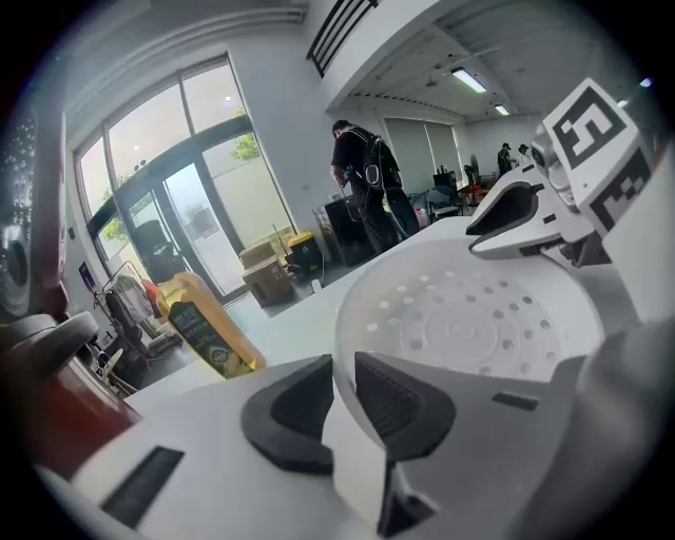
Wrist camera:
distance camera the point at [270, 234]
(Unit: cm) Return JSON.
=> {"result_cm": 253.3}
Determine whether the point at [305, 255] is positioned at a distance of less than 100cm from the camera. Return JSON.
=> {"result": false}
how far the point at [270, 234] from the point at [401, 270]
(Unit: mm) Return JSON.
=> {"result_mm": 2759}
